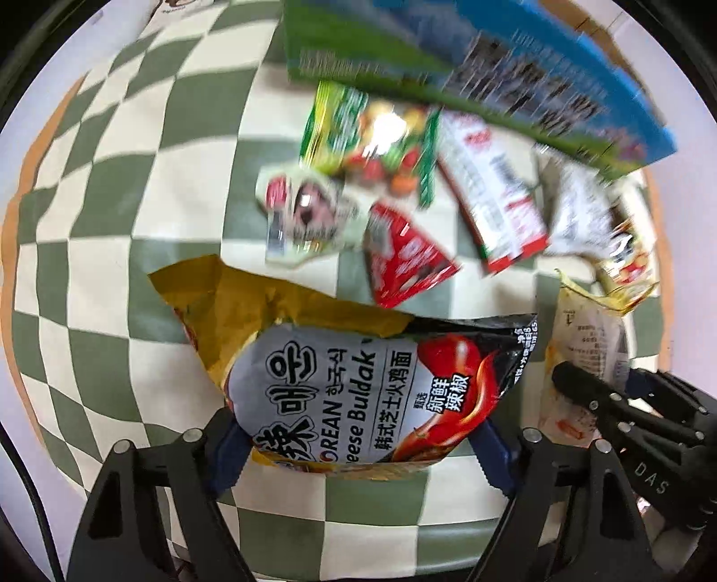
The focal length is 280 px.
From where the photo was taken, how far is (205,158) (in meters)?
0.186

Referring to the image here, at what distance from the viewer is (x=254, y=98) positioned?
187 millimetres

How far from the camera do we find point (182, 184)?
18.4cm
